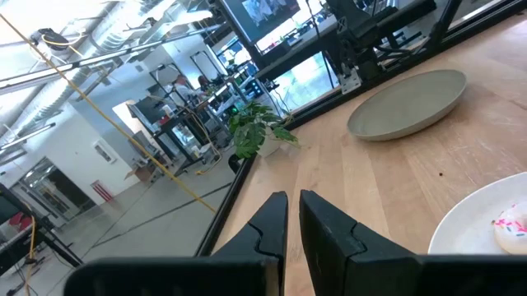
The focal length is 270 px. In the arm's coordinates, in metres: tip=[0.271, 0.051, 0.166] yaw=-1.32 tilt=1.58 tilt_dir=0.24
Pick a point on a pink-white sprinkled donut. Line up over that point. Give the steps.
Pink-white sprinkled donut: pixel (511, 221)
Going straight down, the gripper lands: below the image
Offset right in the image ~ 0.116 m
Offset up in the image ~ 0.078 m
Image right, in the arm's axes = (cos(yaw), sin(yaw)) = (cos(-1.32), sin(-1.32)) = (0.248, -0.969)
Image up, in the arm's axes = (-sin(yaw), cos(yaw)) = (0.969, 0.248)
Move = offset right * image right + offset up * image up = 0.116 * (0.248, -0.969) + 0.078 * (0.969, 0.248) = (0.104, -0.093) m
Target = tip + move = (0.271, 0.051) + (0.104, -0.093) = (0.375, -0.042) m
Length of the move = sqrt(0.104**2 + (-0.093)**2) = 0.140 m
Lined up to begin with (within 0.02 m)? 0.140 >= 0.02, so no
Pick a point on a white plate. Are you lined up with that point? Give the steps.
White plate: pixel (464, 234)
Going straight down, the gripper lands: below the image
Offset right in the image ~ 0.086 m
Offset up in the image ~ 0.094 m
Image right, in the arm's axes = (cos(yaw), sin(yaw)) = (cos(-1.32), sin(-1.32)) = (0.248, -0.969)
Image up, in the arm's axes = (-sin(yaw), cos(yaw)) = (0.969, 0.248)
Move = offset right * image right + offset up * image up = 0.086 * (0.248, -0.969) + 0.094 * (0.969, 0.248) = (0.112, -0.060) m
Target = tip + move = (0.271, 0.051) + (0.112, -0.060) = (0.383, -0.009) m
Length of the move = sqrt(0.112**2 + (-0.060)**2) = 0.127 m
Lined up (within 0.02 m)? 0.127 >= 0.02, so no
